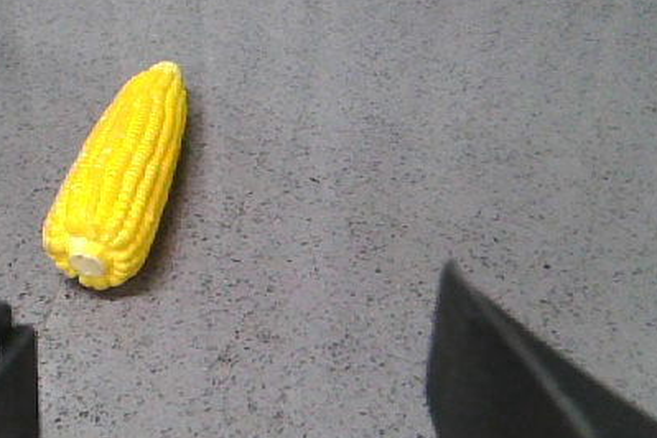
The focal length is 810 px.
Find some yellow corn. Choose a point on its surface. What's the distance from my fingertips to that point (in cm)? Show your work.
Where the fingertips would meet: at (233, 354), depth ≈ 11.7 cm
Yellow corn: at (102, 224), depth ≈ 36.6 cm
Ahead = object depth - fingertip depth = 36.6 - 11.7 = 24.9 cm
Right of the fingertips ≈ -5.2 cm
Down from the fingertips ≈ 1.0 cm
Total distance = sqrt(ahead^2 + right^2 + down^2) = sqrt(24.9^2 + (-5.2)^2 + 1.0^2) = 25.5 cm
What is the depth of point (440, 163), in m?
0.470
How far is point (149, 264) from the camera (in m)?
0.406
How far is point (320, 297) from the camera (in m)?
0.387
